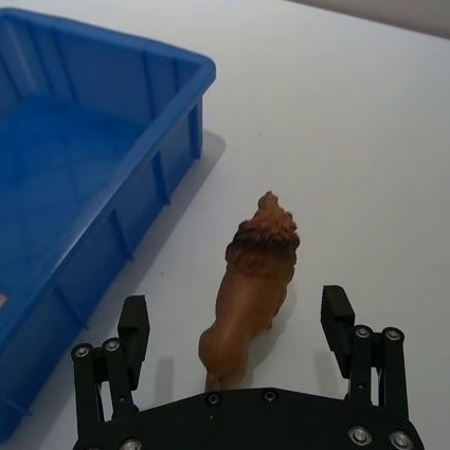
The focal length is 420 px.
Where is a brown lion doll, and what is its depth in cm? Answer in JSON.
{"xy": [250, 279], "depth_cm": 18.7}
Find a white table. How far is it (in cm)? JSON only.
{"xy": [435, 165], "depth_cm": 30.9}
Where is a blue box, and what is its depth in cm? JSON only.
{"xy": [150, 180], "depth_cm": 24.3}
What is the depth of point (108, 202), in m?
0.194
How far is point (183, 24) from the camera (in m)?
0.435
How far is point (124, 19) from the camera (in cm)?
44.0
